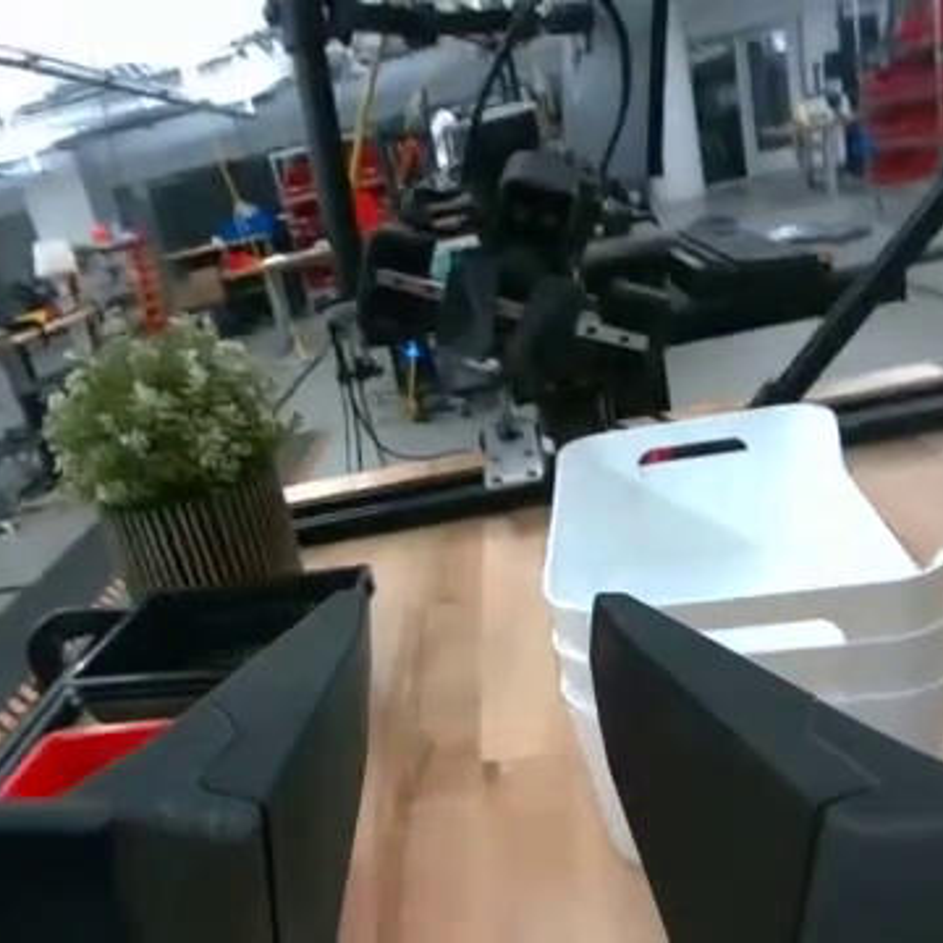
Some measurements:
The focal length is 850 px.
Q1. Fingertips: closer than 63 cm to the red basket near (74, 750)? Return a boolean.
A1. True

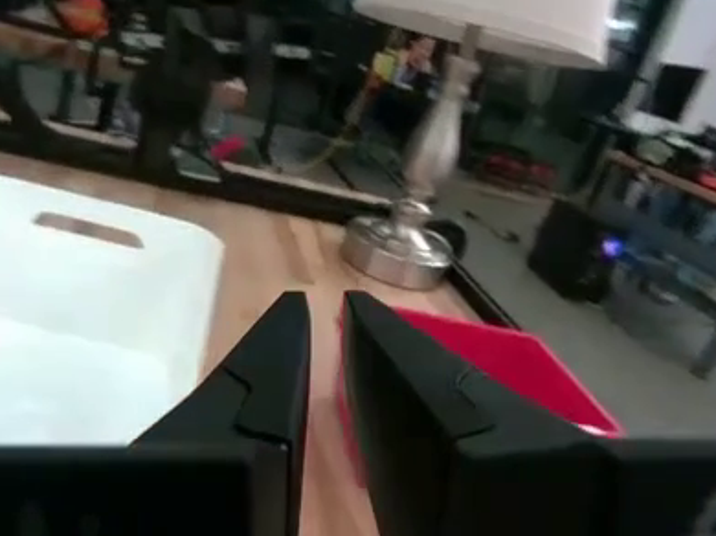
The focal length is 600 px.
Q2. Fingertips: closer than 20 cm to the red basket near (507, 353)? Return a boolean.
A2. False

